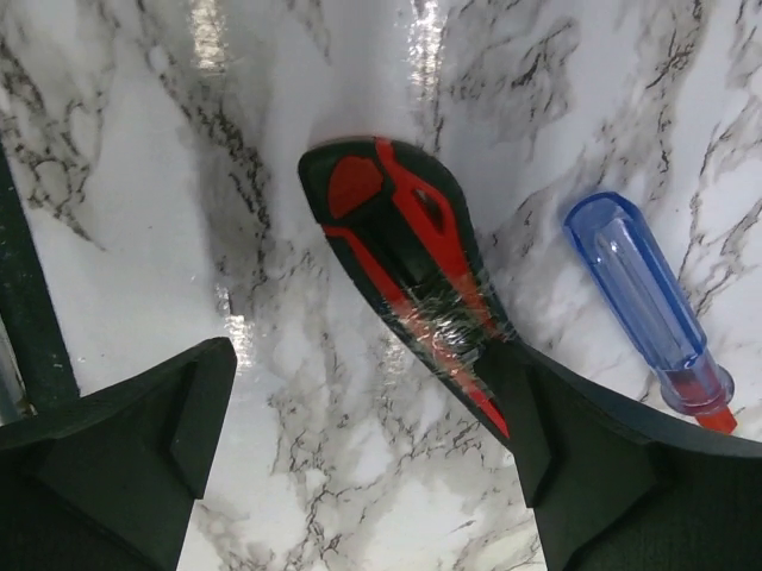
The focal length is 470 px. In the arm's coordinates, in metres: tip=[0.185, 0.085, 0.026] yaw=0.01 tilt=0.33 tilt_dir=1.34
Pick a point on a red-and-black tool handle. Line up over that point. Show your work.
Red-and-black tool handle: at (399, 255)
Spot straight below the gripper: (361, 319)
Gap right in the image ≈ 0.010 m
Gap up in the image ≈ 0.034 m
Image right, in the arm's axes = (cos(yaw), sin(yaw)) = (cos(0.01), sin(0.01)) = (1.000, 0.010)
Image up, in the arm's axes = (-sin(yaw), cos(yaw)) = (-0.010, 1.000)
Move = gap right × image right + gap up × image up = 0.010 × (1.000, 0.010) + 0.034 × (-0.010, 1.000) = (0.010, 0.034) m
New position = tip + move = (0.185, 0.085) + (0.010, 0.034) = (0.195, 0.119) m
Length of the move = √(0.010² + 0.034²) = 0.035 m
Lined up before the move (within 0.02 m)? 0.035 ≥ 0.02, so no
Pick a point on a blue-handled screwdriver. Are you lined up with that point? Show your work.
Blue-handled screwdriver: at (643, 292)
Spot straight below the gripper: (361, 319)
Gap right in the image ≈ 0.087 m
Gap up in the image ≈ 0.018 m
Image right, in the arm's axes = (cos(yaw), sin(yaw)) = (cos(0.01), sin(0.01)) = (1.000, 0.010)
Image up, in the arm's axes = (-sin(yaw), cos(yaw)) = (-0.010, 1.000)
Move = gap right × image right + gap up × image up = 0.087 × (1.000, 0.010) + 0.018 × (-0.010, 1.000) = (0.087, 0.019) m
New position = tip + move = (0.185, 0.085) + (0.087, 0.019) = (0.272, 0.104) m
Length of the move = √(0.087² + 0.019²) = 0.089 m
Lined up (within 0.02 m)? 0.089 ≥ 0.02, so no
